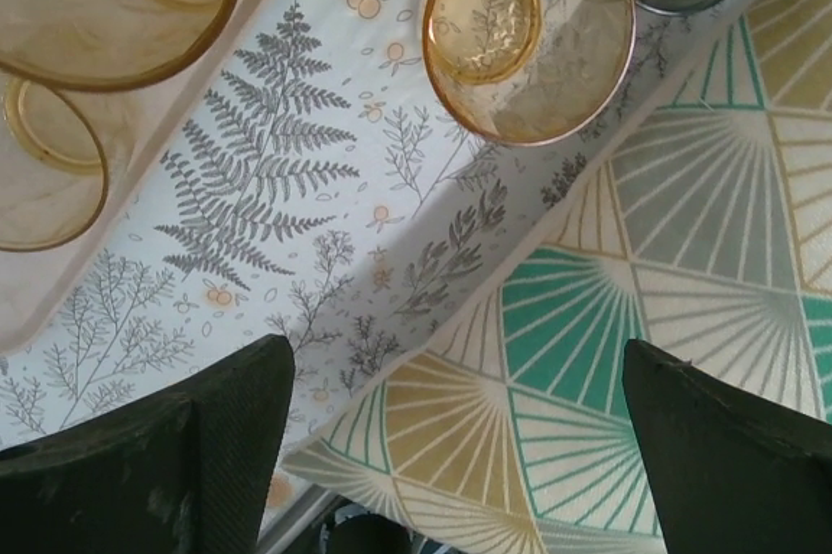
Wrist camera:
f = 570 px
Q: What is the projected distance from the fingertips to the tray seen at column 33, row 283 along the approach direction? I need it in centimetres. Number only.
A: 11
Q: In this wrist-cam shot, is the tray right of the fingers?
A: No
